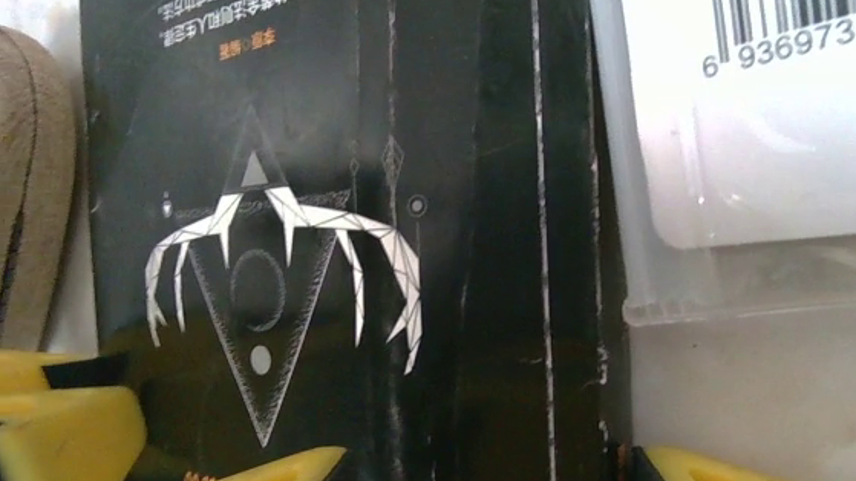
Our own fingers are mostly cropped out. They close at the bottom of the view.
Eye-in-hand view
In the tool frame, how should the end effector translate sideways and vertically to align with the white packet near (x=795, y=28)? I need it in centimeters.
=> 3.5 cm right, 6.5 cm up
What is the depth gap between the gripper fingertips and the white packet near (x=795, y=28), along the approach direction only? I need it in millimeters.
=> 6 mm
